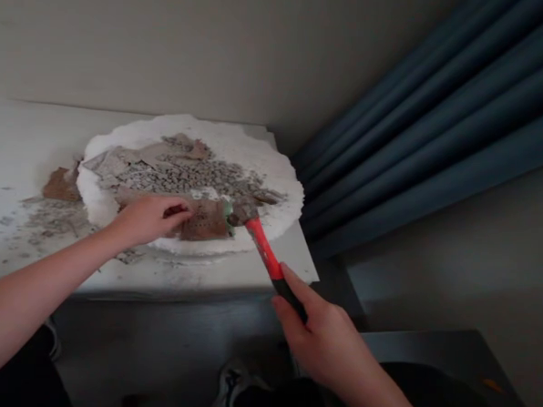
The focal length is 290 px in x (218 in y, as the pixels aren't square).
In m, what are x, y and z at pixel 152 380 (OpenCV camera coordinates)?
(-0.294, 0.593, 0.666)

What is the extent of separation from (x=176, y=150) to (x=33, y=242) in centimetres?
34.8

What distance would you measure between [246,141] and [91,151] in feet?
1.101

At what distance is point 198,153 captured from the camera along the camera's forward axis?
0.555 meters

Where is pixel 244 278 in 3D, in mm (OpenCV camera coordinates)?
(-53, 189, 551)

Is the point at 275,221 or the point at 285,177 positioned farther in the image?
the point at 285,177

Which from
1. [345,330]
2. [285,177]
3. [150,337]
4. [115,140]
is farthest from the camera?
[150,337]

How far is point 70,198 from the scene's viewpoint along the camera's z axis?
1.613ft

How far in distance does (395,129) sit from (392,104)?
0.076 metres

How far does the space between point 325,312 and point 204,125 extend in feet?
1.824

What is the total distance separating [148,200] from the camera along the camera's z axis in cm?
34.4

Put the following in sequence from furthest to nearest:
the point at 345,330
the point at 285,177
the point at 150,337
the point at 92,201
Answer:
the point at 150,337 > the point at 285,177 > the point at 92,201 > the point at 345,330

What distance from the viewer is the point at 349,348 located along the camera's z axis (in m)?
0.283

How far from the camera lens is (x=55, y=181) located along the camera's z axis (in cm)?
49.2

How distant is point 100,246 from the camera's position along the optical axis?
297 mm

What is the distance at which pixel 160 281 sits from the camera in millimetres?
480

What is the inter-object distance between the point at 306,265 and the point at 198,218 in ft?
0.923

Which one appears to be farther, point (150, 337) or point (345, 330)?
point (150, 337)

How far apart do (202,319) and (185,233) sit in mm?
523

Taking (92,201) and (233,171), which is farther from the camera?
(233,171)

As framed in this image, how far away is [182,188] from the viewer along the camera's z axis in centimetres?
49.6

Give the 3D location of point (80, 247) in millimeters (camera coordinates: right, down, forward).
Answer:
(-215, 66, 285)

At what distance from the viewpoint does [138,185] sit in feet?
1.514
